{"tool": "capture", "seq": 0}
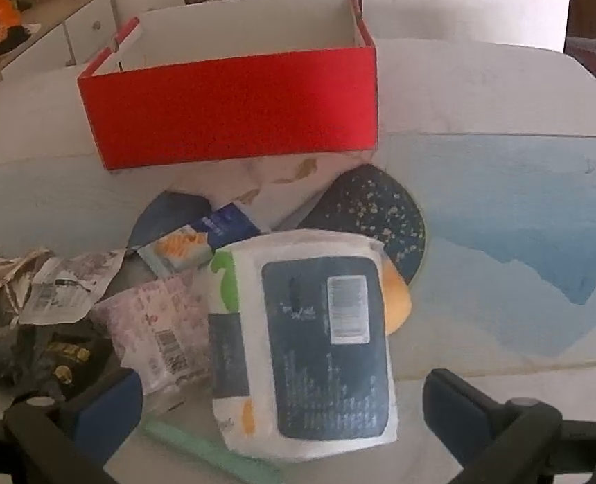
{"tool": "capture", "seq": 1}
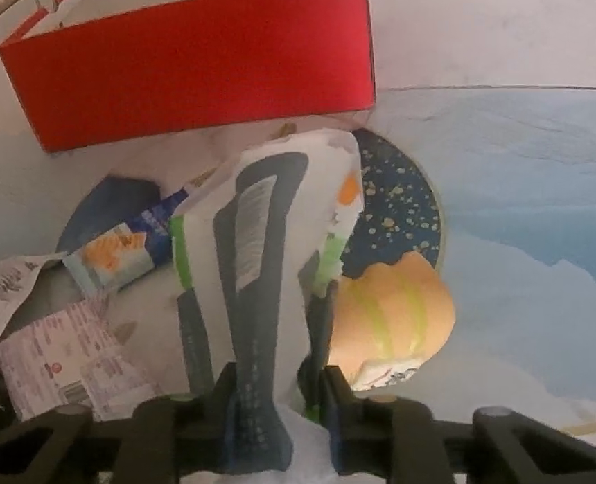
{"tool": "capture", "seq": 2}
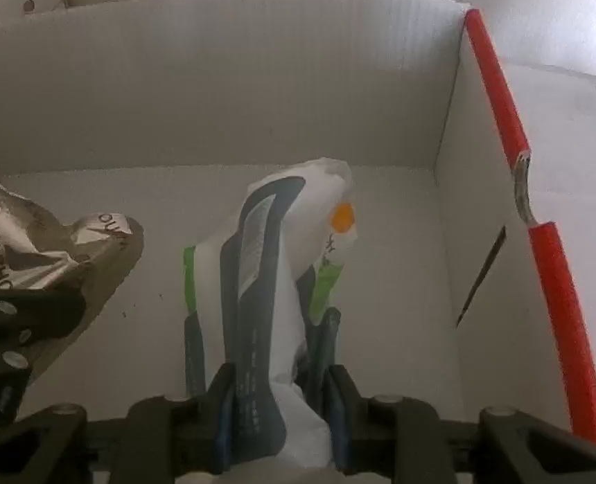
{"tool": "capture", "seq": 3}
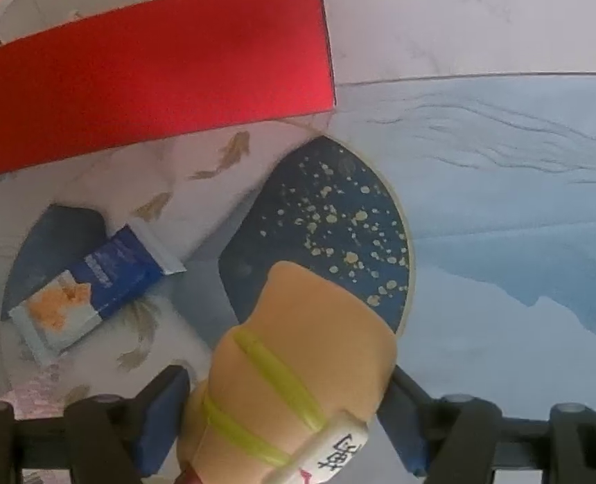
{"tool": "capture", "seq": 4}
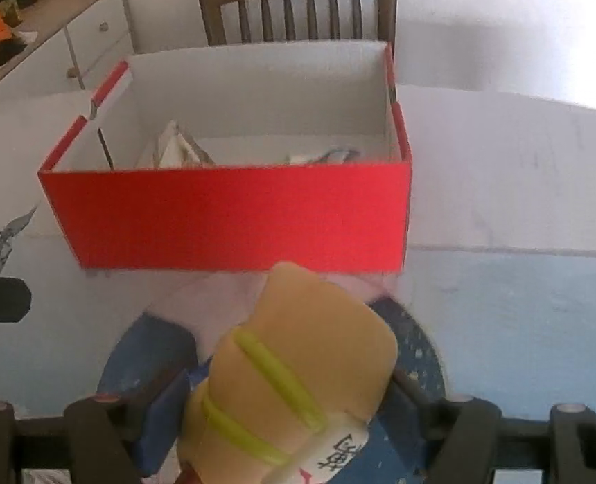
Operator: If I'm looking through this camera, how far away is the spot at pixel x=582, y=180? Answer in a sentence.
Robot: The depth of the spot at pixel x=582, y=180 is 18.7 inches.
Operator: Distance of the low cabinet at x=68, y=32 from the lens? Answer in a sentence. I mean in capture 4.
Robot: The low cabinet at x=68, y=32 has a depth from the camera of 37.5 inches.
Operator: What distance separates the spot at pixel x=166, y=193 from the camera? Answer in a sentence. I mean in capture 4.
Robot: The spot at pixel x=166, y=193 has a depth from the camera of 14.0 inches.
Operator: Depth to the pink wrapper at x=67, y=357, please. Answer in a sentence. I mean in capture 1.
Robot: The range from the camera to the pink wrapper at x=67, y=357 is 7.9 inches.
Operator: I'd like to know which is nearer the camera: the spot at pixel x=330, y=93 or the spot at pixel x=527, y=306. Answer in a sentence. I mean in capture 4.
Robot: Of the spot at pixel x=330, y=93 and the spot at pixel x=527, y=306, the one in front from the camera's view is the spot at pixel x=527, y=306.
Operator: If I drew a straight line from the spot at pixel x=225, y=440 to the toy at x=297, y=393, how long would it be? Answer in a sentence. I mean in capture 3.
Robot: Taking depth into account, the spot at pixel x=225, y=440 and the toy at x=297, y=393 are 0.8 inches apart.
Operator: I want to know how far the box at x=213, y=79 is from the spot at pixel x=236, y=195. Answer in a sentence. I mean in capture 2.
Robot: Measured in 3D, the distance from the box at x=213, y=79 to the spot at pixel x=236, y=195 is 2.6 inches.
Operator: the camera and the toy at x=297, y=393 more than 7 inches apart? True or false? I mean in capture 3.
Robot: False.
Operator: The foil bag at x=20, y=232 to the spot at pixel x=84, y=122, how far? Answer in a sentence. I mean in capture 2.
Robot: Between the foil bag at x=20, y=232 and the spot at pixel x=84, y=122, the distance is 4.5 inches.
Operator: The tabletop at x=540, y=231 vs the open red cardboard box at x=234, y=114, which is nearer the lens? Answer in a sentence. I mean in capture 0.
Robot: Checking the tabletop at x=540, y=231 against the open red cardboard box at x=234, y=114, the one with less depth is the tabletop.
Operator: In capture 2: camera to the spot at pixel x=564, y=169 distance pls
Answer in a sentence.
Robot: Looking through the camera, the spot at pixel x=564, y=169 is about 11.3 inches away.
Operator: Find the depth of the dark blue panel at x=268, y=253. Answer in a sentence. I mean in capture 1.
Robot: Seen from the camera, the dark blue panel at x=268, y=253 lies at a depth of 4.8 inches.
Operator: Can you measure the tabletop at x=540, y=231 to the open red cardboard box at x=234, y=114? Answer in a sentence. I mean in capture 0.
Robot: Taking depth into account, the tabletop at x=540, y=231 and the open red cardboard box at x=234, y=114 are 11.3 inches apart.
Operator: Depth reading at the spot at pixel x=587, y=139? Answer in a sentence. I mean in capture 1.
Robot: From where the picture was taken, the spot at pixel x=587, y=139 is about 12.8 inches away.
